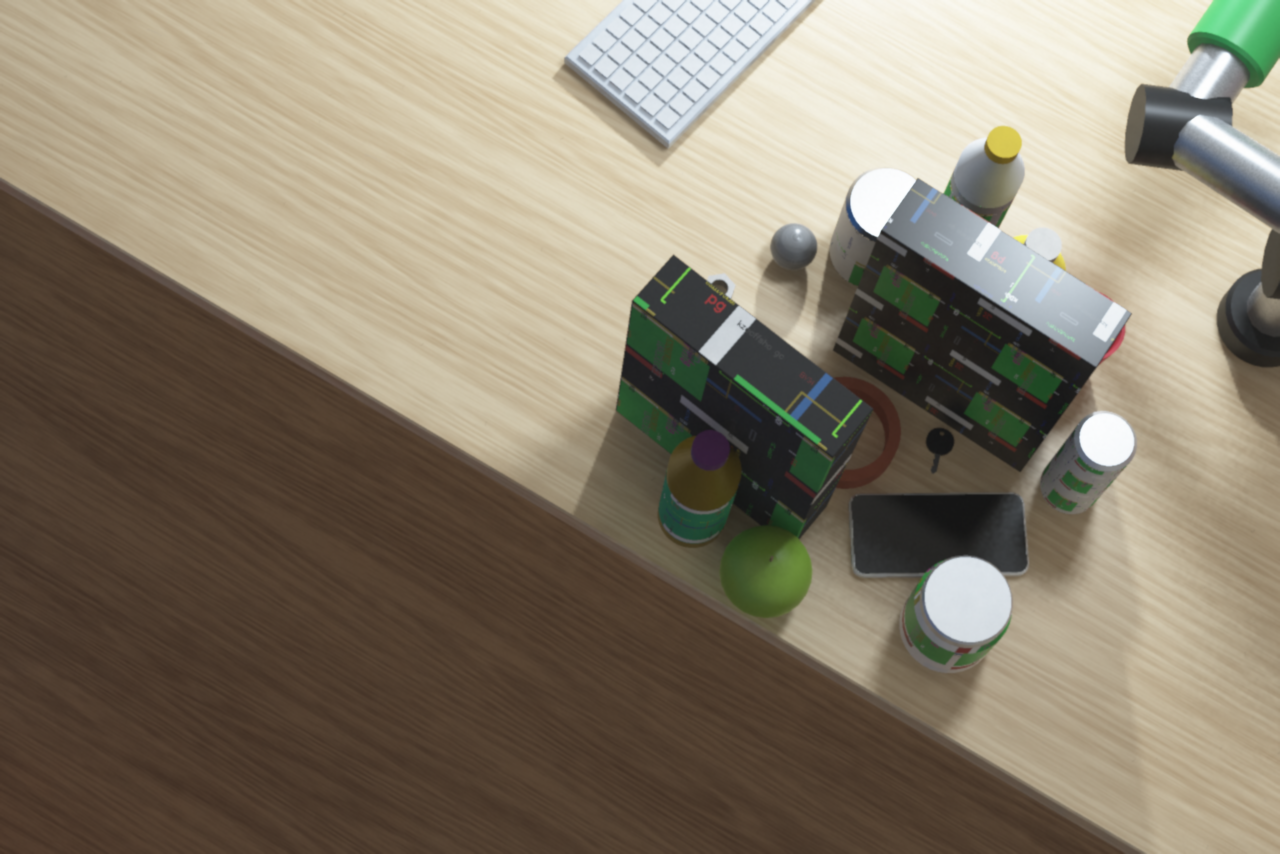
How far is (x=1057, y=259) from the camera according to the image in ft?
6.250

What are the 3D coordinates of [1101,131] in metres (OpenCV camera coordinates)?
(0.433, -0.277, 2.113)

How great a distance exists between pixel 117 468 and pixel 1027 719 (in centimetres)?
133.4

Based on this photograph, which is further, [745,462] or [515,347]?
[515,347]

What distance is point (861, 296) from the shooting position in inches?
74.57

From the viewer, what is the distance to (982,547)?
6.454 ft

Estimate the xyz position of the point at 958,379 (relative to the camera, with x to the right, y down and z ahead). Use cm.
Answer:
(27.1, -4.0, 191.5)

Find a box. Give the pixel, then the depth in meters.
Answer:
[737,396], 1.754 meters

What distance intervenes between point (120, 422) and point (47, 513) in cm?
14.5

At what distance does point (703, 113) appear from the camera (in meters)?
2.092

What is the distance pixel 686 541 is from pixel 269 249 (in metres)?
0.462

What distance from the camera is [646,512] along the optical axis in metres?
1.968

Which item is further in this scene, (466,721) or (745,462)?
(466,721)

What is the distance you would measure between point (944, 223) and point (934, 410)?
268 millimetres

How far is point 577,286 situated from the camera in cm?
203.2

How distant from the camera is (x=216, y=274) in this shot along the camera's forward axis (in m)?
2.015

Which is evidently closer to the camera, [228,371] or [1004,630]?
[1004,630]

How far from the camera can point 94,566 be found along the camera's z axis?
9.079ft
